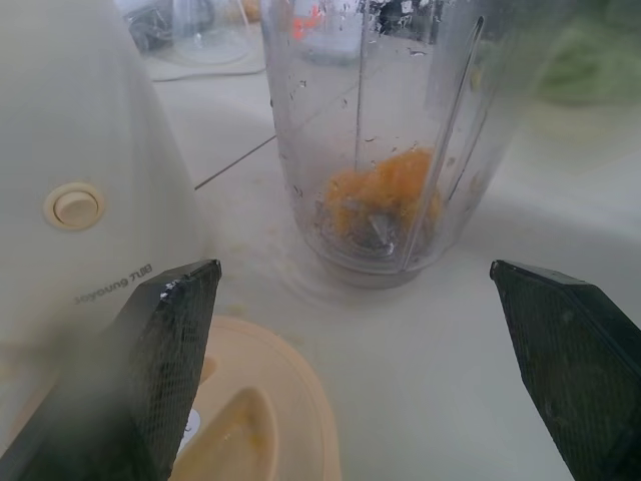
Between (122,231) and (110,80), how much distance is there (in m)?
0.07

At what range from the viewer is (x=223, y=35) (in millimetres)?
546

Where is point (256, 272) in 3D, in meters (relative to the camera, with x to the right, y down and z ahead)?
(-0.039, 0.017, 0.240)

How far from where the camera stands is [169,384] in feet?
0.22

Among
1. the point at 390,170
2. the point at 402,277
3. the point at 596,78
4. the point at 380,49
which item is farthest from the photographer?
the point at 596,78

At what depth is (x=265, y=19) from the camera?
144 millimetres

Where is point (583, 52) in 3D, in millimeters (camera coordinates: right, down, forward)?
(281, -205, 417)

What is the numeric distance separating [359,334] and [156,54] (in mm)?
470

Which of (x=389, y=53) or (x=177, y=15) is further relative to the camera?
(x=177, y=15)

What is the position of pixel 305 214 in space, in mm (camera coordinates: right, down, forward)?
(-8, -15, 202)

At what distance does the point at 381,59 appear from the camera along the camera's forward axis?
133 mm

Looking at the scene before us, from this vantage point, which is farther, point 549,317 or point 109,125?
point 109,125

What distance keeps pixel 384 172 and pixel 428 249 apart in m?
0.08

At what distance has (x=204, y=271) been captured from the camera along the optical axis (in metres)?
0.09

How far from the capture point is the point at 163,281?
3.02 inches

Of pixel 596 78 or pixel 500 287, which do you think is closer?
pixel 500 287

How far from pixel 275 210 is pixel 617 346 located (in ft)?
0.79

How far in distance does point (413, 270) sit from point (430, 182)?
0.07 meters

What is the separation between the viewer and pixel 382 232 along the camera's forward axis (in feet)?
0.68

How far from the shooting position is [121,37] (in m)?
0.17

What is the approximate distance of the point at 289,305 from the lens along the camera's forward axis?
22.2 centimetres

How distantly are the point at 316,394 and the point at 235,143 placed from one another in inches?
9.76

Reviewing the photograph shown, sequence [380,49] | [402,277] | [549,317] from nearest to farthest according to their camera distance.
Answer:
[549,317], [380,49], [402,277]
